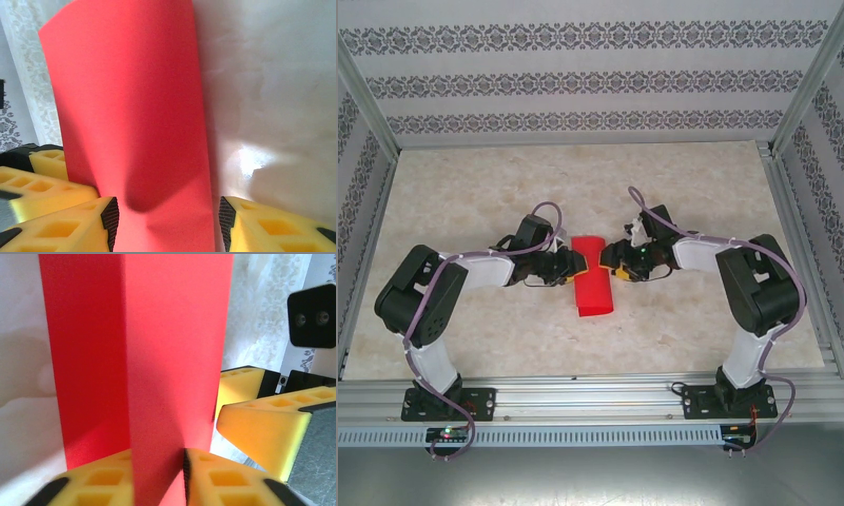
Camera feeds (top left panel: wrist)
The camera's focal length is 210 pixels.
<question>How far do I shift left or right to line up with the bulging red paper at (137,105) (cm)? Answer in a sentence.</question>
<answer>The lateral offset of the bulging red paper at (137,105) from the gripper fingertips is 1.5 cm to the left.</answer>
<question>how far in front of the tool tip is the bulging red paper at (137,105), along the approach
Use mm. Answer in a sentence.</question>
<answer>The bulging red paper at (137,105) lies ahead of the gripper tips, along the gripper axis, by 22 mm.</answer>
